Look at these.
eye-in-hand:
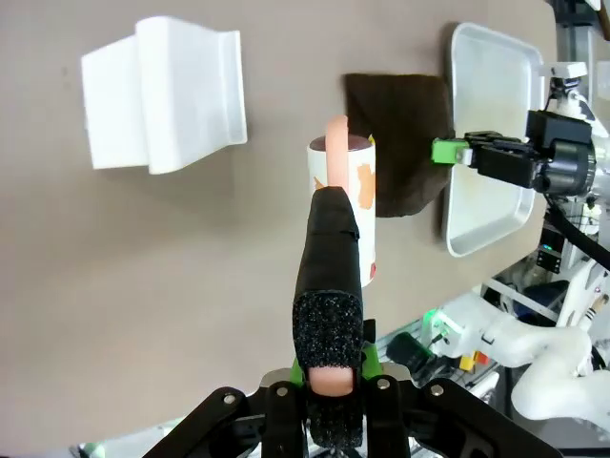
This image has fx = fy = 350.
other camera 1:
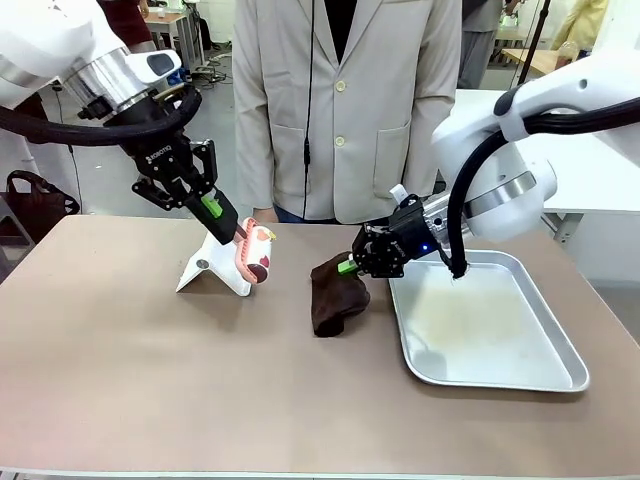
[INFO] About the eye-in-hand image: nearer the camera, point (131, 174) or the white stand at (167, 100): the white stand at (167, 100)
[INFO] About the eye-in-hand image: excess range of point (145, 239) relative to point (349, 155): 5.1 inches
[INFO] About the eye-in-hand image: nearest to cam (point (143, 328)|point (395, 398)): point (395, 398)
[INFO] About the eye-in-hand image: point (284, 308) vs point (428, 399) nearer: point (428, 399)
